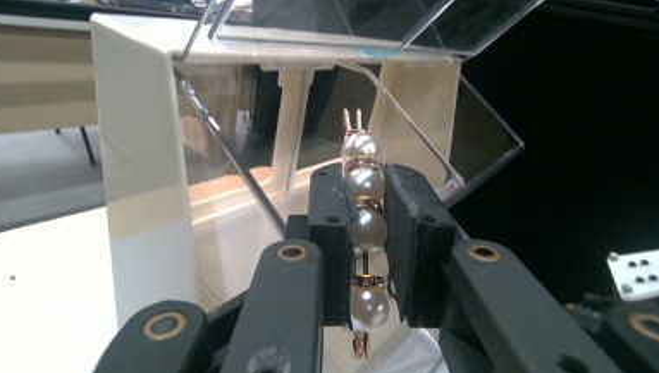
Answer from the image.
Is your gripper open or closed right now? Closed on an object.
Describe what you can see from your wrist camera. My black gripper fingers are holding a hair clip decorated with a row of shiny pearl-like beads. Behind it is a cream-coloured container with clear panels, on a white surface. The right side of the view is mostly dark, with part of a white piece with dark dots at the edge.
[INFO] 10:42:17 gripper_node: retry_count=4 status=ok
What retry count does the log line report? The log line reports a retry count of 4.
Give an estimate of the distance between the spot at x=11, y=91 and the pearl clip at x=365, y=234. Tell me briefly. roughly 59.7 in
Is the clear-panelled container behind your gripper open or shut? It looks open, with its clear panels swung outward.
